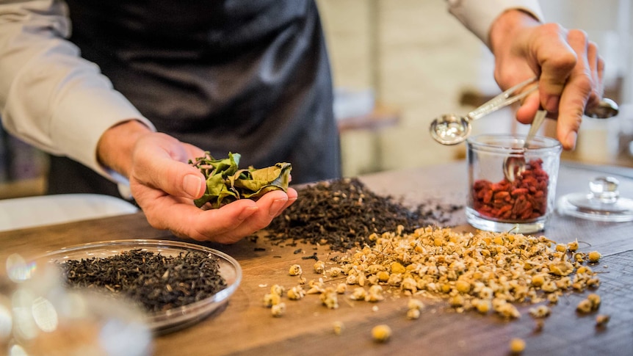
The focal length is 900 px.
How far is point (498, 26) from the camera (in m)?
1.013
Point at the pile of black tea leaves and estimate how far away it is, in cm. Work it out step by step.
Position in the image: (349, 216)
Endpoints: (272, 222), (461, 207)
Size in pixels = √((461 − 272)² + (222 − 207)²) = 190 px
Real size ≈ 18.6 cm
Distance = focal length × real size / size in pixels = 900 × 18.6 / 190 = 88.1 cm
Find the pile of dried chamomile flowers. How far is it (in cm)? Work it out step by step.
Position in the image: (456, 270)
Endpoints: (268, 296), (594, 273)
Size in pixels = √((594 − 268)² + (296 − 273)²) = 327 px
Real size ≈ 26.9 cm
Distance = focal length × real size / size in pixels = 900 × 26.9 / 327 = 74.0 cm
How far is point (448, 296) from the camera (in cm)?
70.8
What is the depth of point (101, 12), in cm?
101.2
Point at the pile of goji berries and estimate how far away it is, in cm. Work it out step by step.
Position in the image: (514, 195)
Endpoints: (473, 206), (547, 186)
Size in pixels = √((547 − 473)² + (206 − 186)²) = 77 px
Real size ≈ 7.3 cm
Distance = focal length × real size / size in pixels = 900 × 7.3 / 77 = 85.3 cm
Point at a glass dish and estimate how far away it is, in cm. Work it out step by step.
Position in the image: (164, 249)
Endpoints: (46, 252), (228, 298)
Size in pixels = √((228 − 46)² + (298 − 252)²) = 188 px
Real size ≈ 14.9 cm
Distance = focal length × real size / size in pixels = 900 × 14.9 / 188 = 71.3 cm
